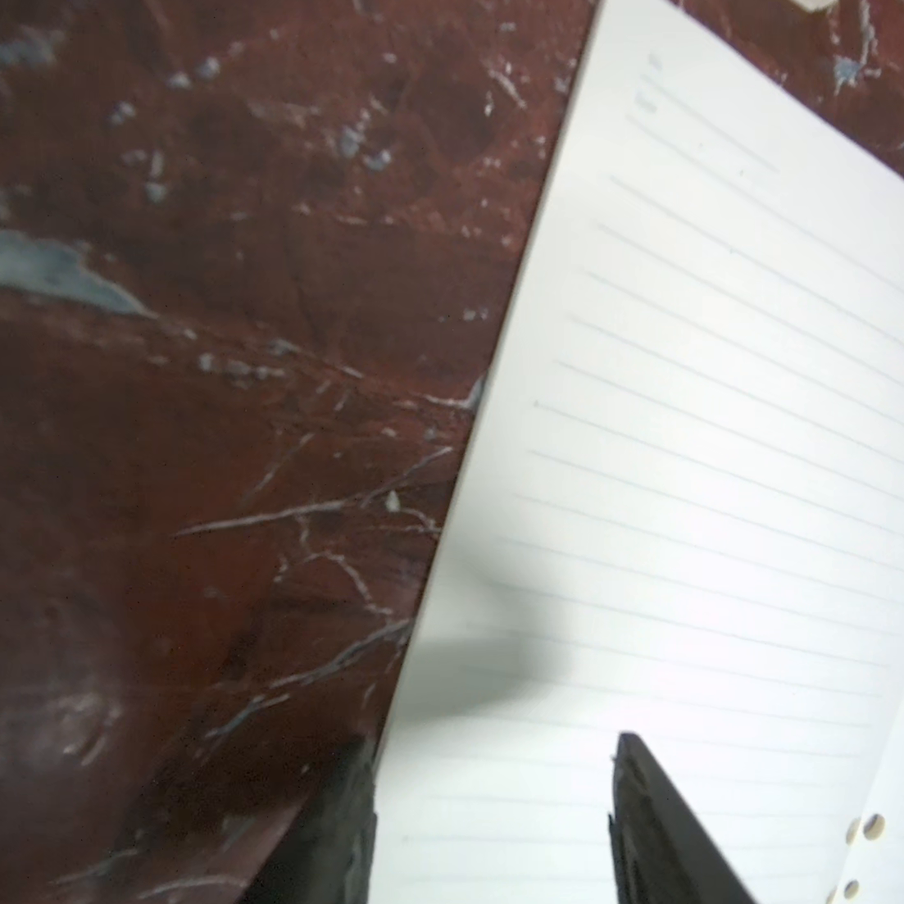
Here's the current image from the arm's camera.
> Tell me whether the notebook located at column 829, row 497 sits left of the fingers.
No
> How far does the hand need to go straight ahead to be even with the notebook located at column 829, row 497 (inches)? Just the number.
2.1
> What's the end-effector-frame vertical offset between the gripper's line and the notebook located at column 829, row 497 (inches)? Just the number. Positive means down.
-0.6
